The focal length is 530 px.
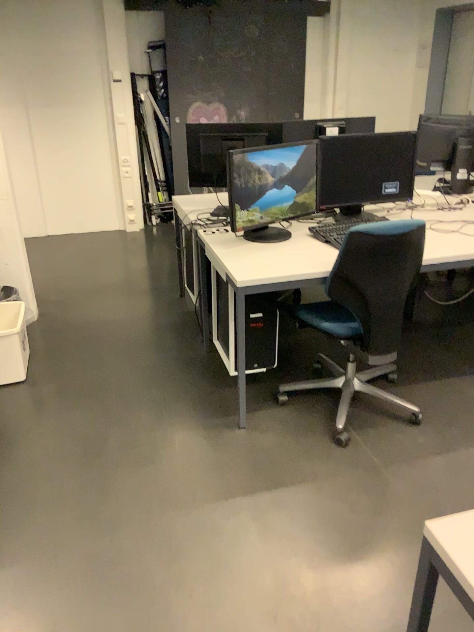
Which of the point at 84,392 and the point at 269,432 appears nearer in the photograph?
the point at 269,432

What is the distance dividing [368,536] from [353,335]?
0.82m

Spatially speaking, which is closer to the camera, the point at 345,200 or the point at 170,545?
the point at 170,545

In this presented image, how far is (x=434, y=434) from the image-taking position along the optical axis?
235cm

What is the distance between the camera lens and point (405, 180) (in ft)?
9.29

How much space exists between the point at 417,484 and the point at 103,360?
69.8 inches

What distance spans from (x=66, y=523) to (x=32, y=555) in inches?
6.2

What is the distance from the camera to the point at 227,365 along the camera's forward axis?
2.72 metres

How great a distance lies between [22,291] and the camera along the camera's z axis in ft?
10.7

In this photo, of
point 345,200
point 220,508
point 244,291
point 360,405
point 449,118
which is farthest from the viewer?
point 449,118

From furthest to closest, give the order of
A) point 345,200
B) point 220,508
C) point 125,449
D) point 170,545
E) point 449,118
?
point 449,118, point 345,200, point 125,449, point 220,508, point 170,545

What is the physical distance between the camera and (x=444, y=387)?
8.88ft

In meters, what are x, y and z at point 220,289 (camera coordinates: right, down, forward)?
(-0.08, -0.10, 2.62)

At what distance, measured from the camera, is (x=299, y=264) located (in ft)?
7.40

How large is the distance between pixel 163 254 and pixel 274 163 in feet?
7.49

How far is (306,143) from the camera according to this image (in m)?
2.71

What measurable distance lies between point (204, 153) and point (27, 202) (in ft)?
6.03

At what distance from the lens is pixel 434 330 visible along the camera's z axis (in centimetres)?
329

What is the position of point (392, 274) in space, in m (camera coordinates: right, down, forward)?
(0.63, -0.14, 2.10)

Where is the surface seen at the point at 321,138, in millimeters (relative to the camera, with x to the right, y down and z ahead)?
(440, -884, 2719)

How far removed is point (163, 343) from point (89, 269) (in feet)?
5.08

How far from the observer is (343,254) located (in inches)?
81.7

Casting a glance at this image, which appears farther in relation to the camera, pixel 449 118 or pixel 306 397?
pixel 449 118
